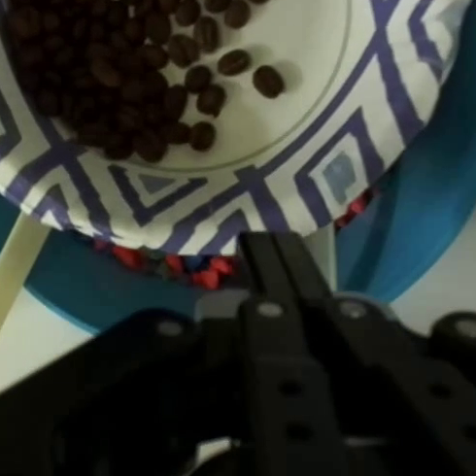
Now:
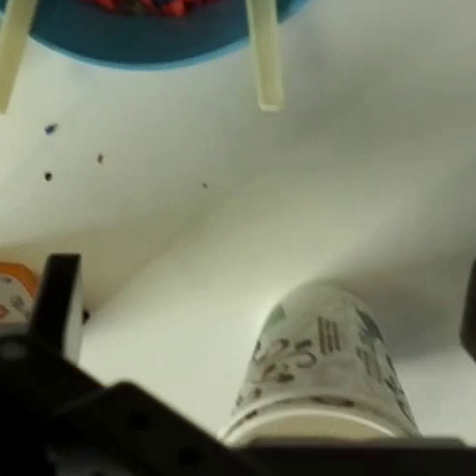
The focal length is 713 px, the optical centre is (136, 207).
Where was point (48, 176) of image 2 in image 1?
hidden
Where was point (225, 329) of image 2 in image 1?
out of view
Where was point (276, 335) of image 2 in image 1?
out of view
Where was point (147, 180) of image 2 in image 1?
hidden
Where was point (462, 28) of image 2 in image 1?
out of view
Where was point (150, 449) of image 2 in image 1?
on the gripper
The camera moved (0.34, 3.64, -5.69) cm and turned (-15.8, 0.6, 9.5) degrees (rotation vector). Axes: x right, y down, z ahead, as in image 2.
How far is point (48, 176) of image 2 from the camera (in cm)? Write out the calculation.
Match in image 1: hidden, so can't triangulate
Estimated depth ≈ 38.2 cm
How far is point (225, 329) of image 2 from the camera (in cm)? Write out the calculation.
Match in image 1: out of view, so can't triangulate
Estimated depth ≈ 39.8 cm
